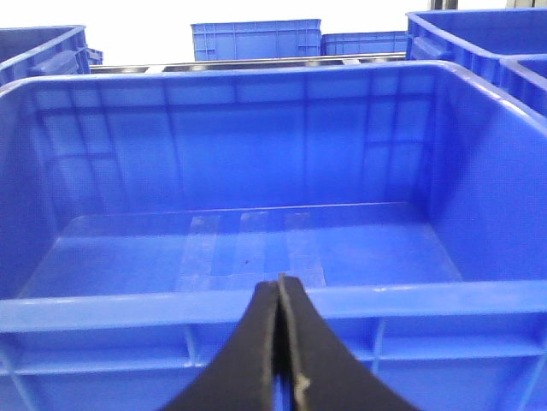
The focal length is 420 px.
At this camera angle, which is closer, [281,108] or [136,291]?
[136,291]

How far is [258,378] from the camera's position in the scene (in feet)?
0.231

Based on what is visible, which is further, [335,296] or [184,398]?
[335,296]

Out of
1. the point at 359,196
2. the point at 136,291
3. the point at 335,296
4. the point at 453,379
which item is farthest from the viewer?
the point at 359,196

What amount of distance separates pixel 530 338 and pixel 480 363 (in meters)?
0.021

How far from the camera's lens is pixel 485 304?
142mm

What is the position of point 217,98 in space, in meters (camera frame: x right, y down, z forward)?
(-0.057, -0.095, 0.406)

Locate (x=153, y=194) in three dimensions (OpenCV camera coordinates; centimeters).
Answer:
(-13.5, -0.2, 45.8)

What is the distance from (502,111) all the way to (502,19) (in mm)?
453

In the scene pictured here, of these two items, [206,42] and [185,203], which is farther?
[206,42]

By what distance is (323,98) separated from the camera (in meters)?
0.409

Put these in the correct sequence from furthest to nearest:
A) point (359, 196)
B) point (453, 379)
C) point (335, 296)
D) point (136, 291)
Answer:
point (359, 196) > point (136, 291) > point (453, 379) > point (335, 296)

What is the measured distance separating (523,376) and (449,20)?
620 mm

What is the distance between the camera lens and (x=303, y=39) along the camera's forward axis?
1.184m

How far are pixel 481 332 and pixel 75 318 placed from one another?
144mm

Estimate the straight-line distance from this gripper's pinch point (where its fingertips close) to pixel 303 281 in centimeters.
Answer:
25.9

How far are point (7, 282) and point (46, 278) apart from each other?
3.6 cm

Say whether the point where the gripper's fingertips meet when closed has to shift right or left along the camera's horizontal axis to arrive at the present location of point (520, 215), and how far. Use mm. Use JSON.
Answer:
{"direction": "right", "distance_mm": 163}

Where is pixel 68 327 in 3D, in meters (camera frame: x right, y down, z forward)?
(-0.070, 0.044, 0.141)

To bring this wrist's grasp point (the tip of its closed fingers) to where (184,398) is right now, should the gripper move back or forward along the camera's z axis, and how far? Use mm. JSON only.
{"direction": "back", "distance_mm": 52}

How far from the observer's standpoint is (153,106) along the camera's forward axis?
410 millimetres

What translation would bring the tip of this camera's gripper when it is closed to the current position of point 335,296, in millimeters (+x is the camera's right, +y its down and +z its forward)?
(20, 3, 31)

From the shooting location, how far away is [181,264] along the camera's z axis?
39.9 centimetres

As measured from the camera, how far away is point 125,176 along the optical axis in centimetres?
44.7

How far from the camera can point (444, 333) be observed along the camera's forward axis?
0.510ft

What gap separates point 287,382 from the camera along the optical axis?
9.3 cm
